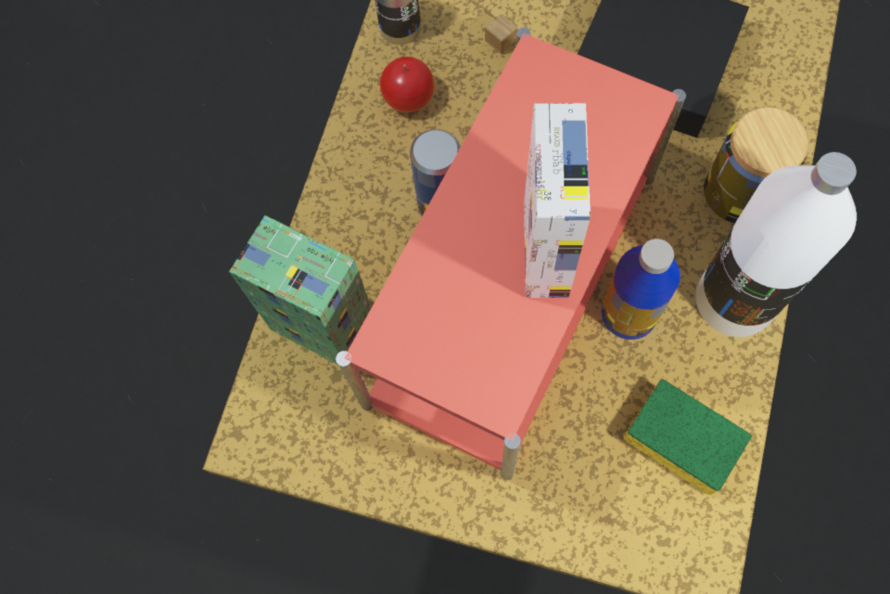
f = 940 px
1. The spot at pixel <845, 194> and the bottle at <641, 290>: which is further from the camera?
bottle at <641, 290>
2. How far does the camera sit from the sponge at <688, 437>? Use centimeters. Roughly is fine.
95
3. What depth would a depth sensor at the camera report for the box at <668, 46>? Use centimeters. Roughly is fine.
109
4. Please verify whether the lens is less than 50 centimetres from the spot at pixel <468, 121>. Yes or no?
no
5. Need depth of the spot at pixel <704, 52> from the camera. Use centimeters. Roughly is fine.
108
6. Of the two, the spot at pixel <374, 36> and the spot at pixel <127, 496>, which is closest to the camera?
spot at pixel <374, 36>
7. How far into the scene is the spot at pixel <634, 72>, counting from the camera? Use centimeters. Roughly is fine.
108
